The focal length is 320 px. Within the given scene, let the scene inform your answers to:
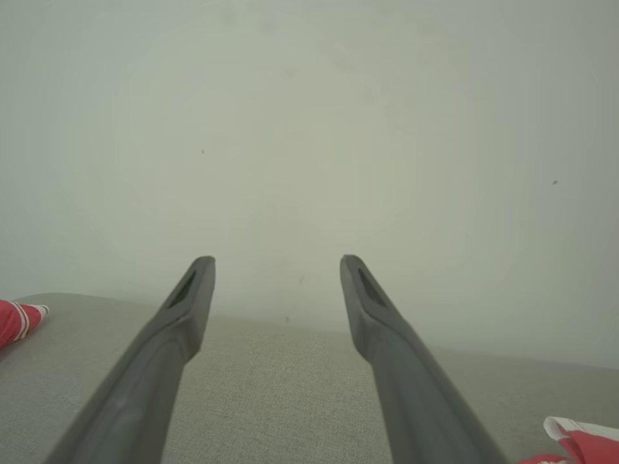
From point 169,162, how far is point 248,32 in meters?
0.268

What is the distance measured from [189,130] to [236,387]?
17.30 inches

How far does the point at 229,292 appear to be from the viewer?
643 millimetres

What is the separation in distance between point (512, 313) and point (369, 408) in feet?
1.163

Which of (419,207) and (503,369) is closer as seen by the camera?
(503,369)

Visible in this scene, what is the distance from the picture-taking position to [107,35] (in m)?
0.536

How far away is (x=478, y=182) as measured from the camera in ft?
1.609

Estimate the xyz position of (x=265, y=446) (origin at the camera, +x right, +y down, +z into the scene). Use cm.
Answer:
(-3.7, 18.3, 26.6)

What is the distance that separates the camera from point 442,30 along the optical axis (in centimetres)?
44.3

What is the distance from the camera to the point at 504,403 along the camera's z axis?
0.329m

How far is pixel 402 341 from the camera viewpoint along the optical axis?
7.3 cm

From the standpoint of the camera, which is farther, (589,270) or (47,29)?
(47,29)

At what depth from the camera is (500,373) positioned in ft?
1.226

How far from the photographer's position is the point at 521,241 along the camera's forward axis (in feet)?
1.646

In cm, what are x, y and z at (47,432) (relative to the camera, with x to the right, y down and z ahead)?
(-23.6, 18.2, 26.2)

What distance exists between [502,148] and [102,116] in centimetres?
69.8

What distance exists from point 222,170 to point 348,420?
44.0 cm

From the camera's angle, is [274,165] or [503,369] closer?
[503,369]

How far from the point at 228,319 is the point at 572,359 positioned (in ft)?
1.841

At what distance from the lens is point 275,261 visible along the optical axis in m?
0.600

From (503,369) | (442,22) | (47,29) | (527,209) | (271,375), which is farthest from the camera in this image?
(47,29)

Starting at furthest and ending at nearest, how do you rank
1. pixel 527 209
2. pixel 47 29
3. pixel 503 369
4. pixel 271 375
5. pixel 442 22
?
pixel 47 29, pixel 527 209, pixel 442 22, pixel 503 369, pixel 271 375

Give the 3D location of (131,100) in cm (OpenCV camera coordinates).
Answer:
(-32.9, -24.5, 56.2)
